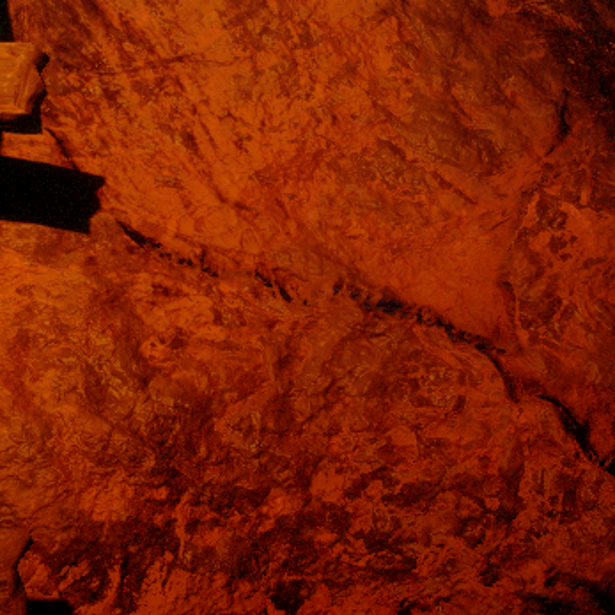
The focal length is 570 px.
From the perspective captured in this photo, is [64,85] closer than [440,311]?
No

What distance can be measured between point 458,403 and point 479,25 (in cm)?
181

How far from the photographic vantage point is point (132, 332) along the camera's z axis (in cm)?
177

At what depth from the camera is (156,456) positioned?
5.24 feet

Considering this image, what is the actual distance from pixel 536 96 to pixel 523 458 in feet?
5.21

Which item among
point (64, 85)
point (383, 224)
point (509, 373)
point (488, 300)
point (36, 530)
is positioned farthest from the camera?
point (64, 85)

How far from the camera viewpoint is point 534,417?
163cm

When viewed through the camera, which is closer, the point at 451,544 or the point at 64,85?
the point at 451,544

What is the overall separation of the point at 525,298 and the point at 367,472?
2.68 ft

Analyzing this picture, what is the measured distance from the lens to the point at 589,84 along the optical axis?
240 cm

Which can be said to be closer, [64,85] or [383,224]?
[383,224]

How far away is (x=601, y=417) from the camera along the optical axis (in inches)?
62.6

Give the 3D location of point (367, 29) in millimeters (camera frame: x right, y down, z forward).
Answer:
(286, -1186, 2595)

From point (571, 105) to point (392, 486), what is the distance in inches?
69.9

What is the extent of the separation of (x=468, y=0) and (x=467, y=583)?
98.0 inches

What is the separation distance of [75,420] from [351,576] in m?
0.86

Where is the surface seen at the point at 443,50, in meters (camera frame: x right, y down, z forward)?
(0.62, -1.11, 2.56)

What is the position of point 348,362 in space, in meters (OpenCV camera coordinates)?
(0.14, 0.19, 1.87)

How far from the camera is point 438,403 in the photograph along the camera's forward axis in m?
1.75

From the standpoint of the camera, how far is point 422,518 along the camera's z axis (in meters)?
1.59

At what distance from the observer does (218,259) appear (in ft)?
6.75

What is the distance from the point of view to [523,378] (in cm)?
171

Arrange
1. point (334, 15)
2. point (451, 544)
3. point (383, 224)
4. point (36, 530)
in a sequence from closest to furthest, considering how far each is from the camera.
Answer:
1. point (36, 530)
2. point (451, 544)
3. point (383, 224)
4. point (334, 15)
